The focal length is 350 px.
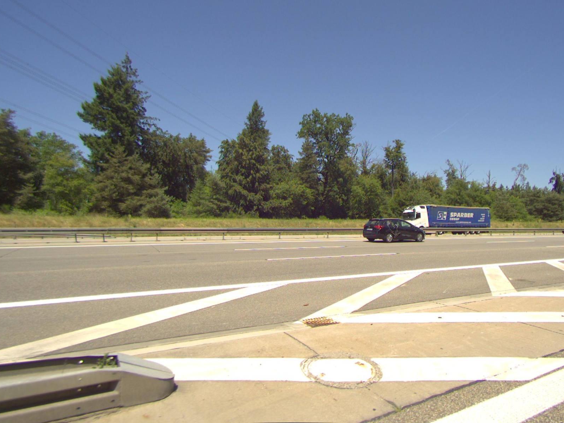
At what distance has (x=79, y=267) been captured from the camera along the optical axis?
31.2 feet

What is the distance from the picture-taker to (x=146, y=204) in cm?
5416

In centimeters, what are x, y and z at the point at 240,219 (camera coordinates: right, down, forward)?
(-650, 113, 5447)

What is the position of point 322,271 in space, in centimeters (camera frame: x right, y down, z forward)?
(108, 153, 909)

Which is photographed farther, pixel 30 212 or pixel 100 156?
pixel 100 156

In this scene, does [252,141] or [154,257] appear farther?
[252,141]

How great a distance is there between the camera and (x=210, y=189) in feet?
218

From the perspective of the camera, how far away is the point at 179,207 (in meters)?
68.4

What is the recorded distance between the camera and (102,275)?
8.27 metres

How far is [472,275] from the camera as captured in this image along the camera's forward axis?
346 inches

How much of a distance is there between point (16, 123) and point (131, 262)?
6172cm

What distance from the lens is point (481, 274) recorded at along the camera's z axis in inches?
355

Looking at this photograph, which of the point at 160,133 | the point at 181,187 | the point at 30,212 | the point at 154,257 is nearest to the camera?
the point at 154,257

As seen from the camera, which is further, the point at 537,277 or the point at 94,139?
the point at 94,139

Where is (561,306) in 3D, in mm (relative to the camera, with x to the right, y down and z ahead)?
(4813, 1565, 5767)

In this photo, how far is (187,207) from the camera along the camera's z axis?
6537 cm

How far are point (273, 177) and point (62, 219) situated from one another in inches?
1577

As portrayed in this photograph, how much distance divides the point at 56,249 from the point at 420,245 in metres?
16.4

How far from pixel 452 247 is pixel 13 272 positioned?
17.0m

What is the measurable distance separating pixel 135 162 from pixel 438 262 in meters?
55.4

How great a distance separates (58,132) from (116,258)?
73.1m

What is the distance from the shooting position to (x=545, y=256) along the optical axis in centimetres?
1324

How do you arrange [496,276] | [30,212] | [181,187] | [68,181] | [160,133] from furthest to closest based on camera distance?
[181,187] > [160,133] > [30,212] > [68,181] > [496,276]
